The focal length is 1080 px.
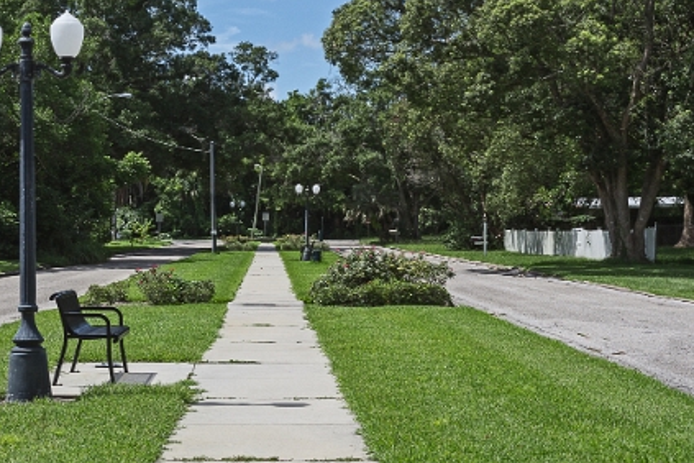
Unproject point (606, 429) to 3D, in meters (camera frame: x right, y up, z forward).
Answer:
(1.97, -1.51, 8.41)

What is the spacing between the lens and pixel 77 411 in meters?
8.90

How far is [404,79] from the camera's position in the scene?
37.1 m

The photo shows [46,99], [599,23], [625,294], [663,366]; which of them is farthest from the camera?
[46,99]

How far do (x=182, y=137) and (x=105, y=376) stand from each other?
65.0 meters

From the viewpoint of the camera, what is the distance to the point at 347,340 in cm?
1472

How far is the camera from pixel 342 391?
33.8 ft

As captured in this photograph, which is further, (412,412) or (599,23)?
(599,23)

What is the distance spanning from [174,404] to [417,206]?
69.7m

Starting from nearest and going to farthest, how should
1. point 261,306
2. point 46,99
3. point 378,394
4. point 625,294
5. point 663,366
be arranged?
point 378,394 → point 663,366 → point 261,306 → point 625,294 → point 46,99

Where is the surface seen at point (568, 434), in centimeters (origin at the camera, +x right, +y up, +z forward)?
(163, -150, 812)

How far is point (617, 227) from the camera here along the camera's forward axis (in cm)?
4145

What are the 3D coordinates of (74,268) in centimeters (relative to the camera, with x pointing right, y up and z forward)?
(-1039, -141, 4074)

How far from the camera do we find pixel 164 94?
7099cm

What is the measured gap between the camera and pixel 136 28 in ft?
229

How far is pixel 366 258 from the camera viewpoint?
22.8 metres

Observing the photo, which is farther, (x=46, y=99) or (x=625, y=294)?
(x=46, y=99)

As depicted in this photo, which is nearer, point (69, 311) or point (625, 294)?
point (69, 311)

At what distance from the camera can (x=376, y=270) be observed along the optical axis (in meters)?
22.7

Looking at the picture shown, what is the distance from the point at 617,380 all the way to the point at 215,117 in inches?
2485

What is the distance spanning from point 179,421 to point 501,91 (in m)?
28.0

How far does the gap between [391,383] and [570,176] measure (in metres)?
41.0

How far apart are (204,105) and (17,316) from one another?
176 feet
